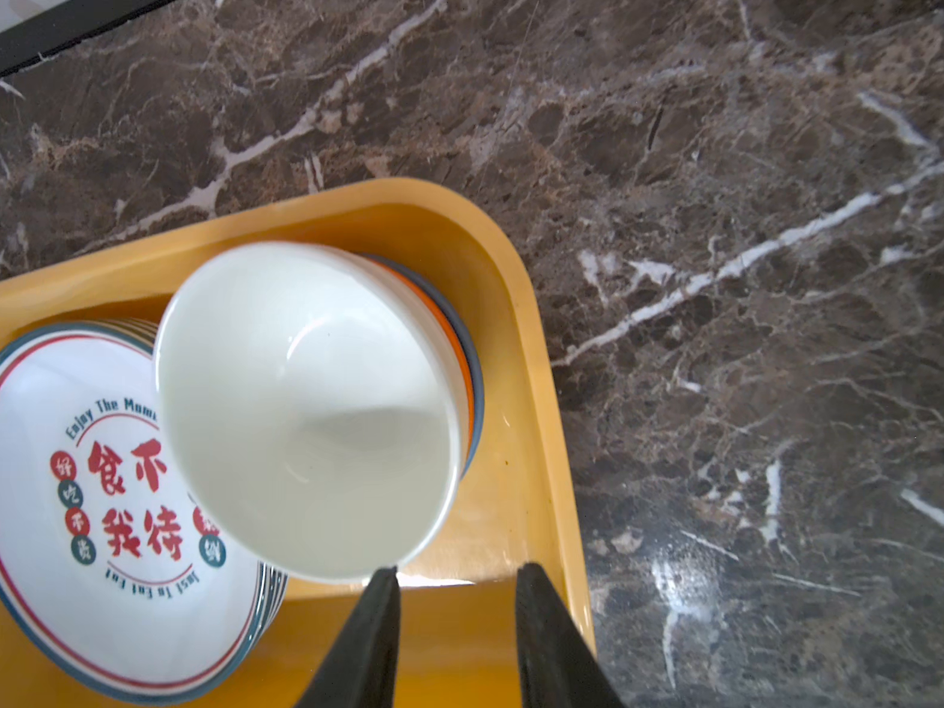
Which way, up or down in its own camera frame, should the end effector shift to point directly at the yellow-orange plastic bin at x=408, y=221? Up
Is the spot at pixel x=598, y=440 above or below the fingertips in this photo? Above
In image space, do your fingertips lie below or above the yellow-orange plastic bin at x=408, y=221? Below
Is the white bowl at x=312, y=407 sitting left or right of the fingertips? Left
